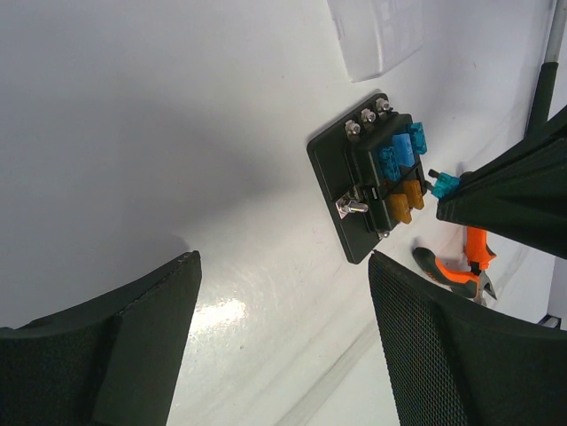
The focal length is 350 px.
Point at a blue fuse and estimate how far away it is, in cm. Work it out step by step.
Location: (402, 142)
Edges: (400, 134), (406, 166)
Size in the image = √((406 − 400)² + (166 − 134)²) = 33 px
Physical size ≈ 1.8 cm
Depth = focal length × physical size / size in the image = 350 × 1.8 / 33 = 19.1 cm
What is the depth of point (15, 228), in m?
0.112
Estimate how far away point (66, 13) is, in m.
0.112
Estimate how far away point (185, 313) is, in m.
0.131
